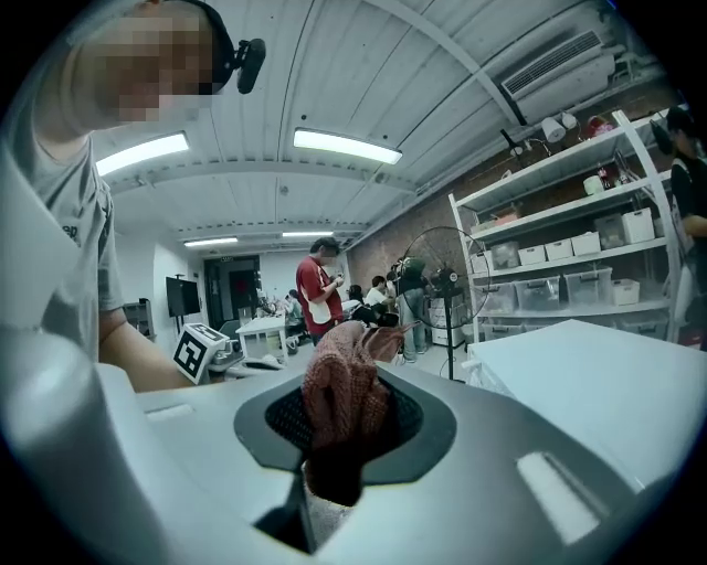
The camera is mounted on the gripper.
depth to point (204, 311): 407 centimetres.
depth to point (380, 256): 421 centimetres.
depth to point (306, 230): 399 centimetres.
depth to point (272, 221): 354 centimetres.
